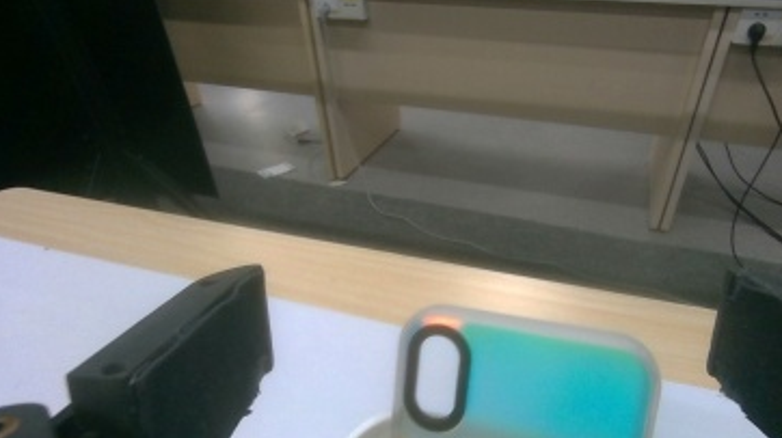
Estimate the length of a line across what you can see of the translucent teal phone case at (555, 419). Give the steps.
True size ≈ 7.4 cm
Edges: (397, 404), (650, 429)
Size in pixels = sqrt((650 - 397)^2 + (429 - 404)^2) = 254 px
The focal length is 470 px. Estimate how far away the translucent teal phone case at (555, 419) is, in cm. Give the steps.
Depth = focal length * true size / size in pixels = 470 * 7.4 / 254 = 13.7 cm
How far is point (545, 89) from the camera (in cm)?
145.8
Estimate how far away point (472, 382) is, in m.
0.14
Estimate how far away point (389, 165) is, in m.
1.96
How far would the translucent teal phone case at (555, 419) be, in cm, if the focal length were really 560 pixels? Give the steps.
Depth = focal length * true size / size in pixels = 560 * 7.4 / 254 = 16.3 cm
